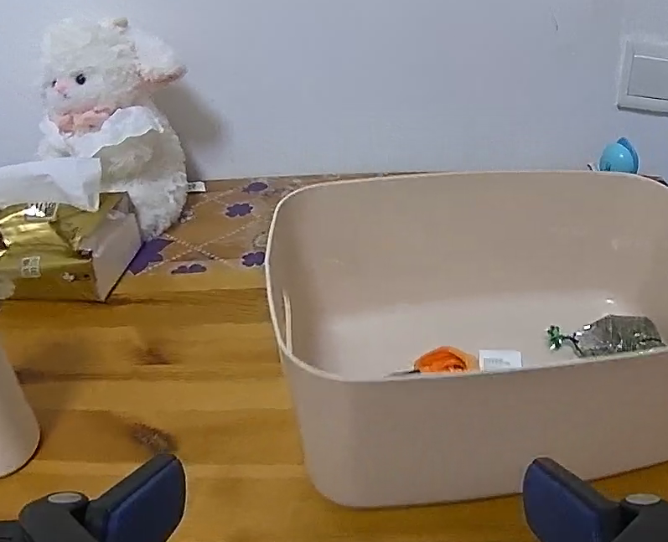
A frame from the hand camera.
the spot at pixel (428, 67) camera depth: 0.664 metres
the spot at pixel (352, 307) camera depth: 0.482 metres
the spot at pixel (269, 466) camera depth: 0.375 metres
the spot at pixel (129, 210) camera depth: 0.580 metres
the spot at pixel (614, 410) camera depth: 0.293 metres
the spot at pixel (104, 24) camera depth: 0.549 metres
